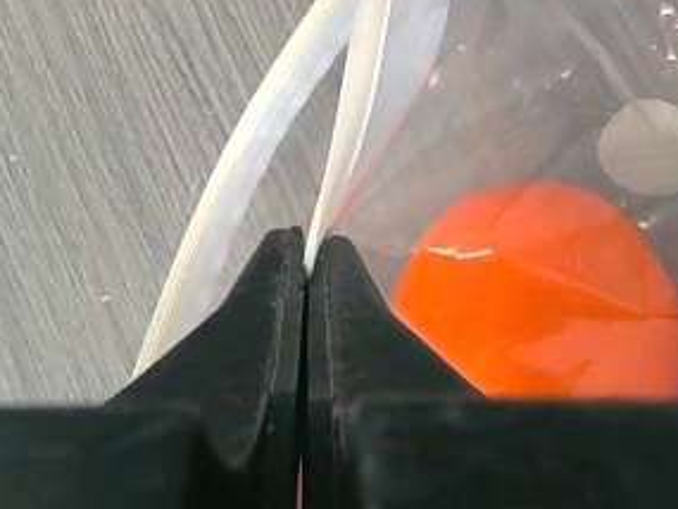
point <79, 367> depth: 304 millimetres
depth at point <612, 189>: 258 millimetres
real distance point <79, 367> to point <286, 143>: 99 millimetres
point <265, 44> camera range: 278 millimetres
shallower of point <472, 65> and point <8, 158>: point <472, 65>
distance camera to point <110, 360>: 301 millimetres
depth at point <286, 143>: 280 millimetres
